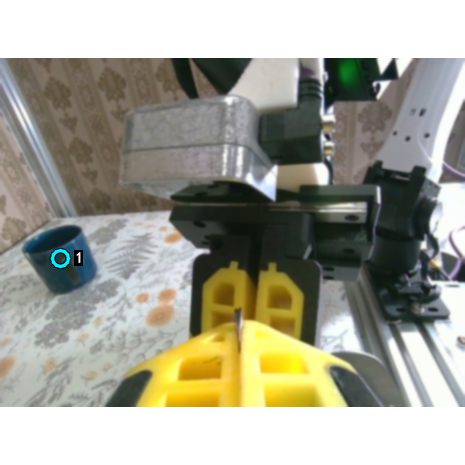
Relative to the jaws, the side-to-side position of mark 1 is twenty-seven centimetres left.
